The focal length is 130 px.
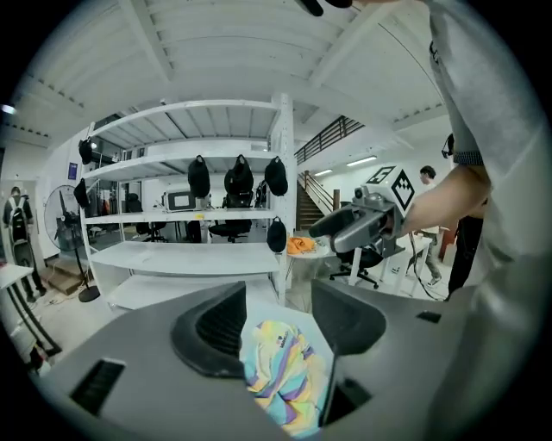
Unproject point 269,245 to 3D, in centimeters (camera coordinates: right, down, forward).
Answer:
(-5.0, 19.0, 91.4)

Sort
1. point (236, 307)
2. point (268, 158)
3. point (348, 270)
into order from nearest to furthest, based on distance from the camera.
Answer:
point (236, 307), point (268, 158), point (348, 270)

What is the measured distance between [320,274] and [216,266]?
155.2cm

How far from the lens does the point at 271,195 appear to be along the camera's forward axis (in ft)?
4.74

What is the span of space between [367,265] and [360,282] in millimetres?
407

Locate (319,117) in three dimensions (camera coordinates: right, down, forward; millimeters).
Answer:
(1457, -3462, 3619)

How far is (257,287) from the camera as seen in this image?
1.33 meters

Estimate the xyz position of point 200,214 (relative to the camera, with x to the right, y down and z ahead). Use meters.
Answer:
(-0.507, -0.030, 0.796)

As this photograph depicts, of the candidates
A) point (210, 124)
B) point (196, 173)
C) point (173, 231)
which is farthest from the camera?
point (173, 231)

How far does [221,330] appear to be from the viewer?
0.06 metres

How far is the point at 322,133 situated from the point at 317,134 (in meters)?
0.29

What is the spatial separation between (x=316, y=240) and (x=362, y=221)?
44.37 inches

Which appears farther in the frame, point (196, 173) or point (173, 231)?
point (173, 231)

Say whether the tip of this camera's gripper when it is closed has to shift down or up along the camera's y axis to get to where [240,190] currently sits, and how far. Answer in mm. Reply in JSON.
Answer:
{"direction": "up", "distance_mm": 238}

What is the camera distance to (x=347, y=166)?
453.7 cm

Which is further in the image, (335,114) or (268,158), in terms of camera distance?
(335,114)

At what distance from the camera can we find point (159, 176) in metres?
1.14

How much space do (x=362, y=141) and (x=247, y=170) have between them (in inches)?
160.45

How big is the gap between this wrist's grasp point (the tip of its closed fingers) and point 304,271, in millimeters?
1899

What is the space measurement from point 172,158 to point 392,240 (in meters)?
1.15

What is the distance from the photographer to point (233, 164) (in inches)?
40.25

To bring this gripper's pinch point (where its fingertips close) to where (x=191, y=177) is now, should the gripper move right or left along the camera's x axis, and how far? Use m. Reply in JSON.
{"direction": "left", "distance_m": 0.523}

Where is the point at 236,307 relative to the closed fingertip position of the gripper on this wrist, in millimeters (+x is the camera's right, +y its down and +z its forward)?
(-35, 7, -33)

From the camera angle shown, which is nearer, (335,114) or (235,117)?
(235,117)

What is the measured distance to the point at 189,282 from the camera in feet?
4.26

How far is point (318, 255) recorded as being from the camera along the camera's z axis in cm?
103.8

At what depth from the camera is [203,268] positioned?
857mm
